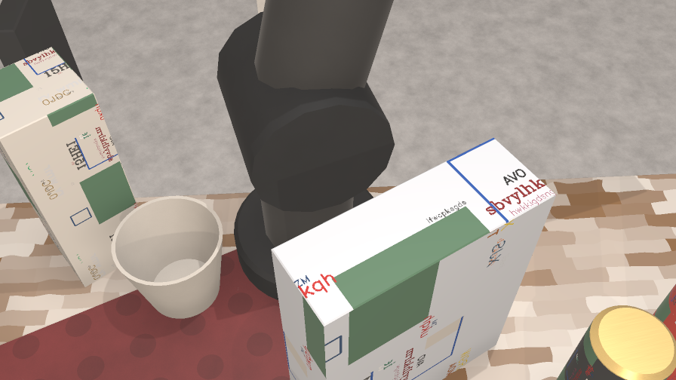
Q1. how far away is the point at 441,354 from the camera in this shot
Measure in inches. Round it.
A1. 19 in

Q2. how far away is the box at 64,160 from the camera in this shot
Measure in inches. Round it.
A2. 19 in

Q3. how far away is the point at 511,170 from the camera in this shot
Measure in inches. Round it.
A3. 16 in

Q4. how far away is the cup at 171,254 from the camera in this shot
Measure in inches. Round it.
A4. 23 in

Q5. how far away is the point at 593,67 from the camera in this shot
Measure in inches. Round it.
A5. 86 in

